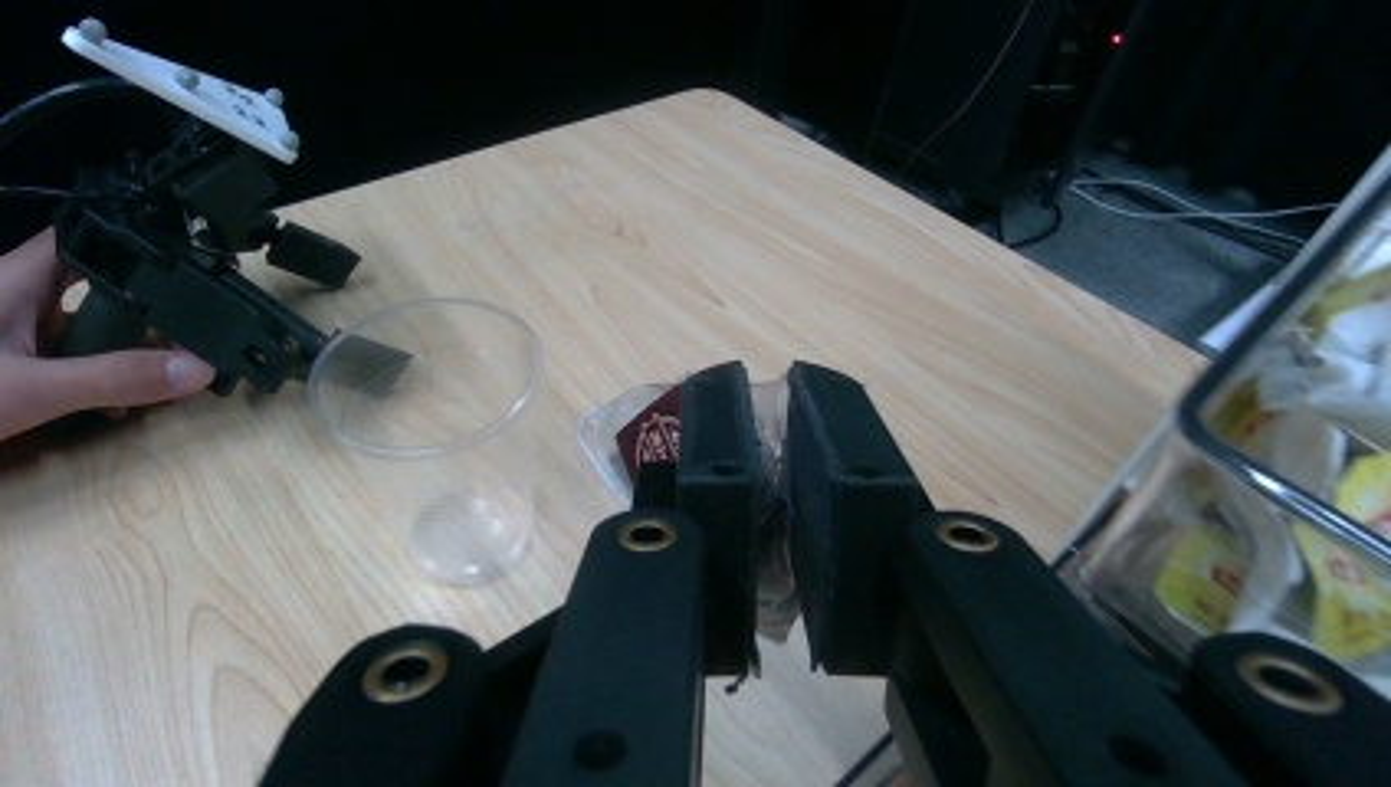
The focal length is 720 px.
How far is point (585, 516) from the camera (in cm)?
29.8
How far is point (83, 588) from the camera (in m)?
0.261
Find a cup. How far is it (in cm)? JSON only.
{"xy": [428, 372], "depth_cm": 25.5}
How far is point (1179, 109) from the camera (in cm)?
172.5
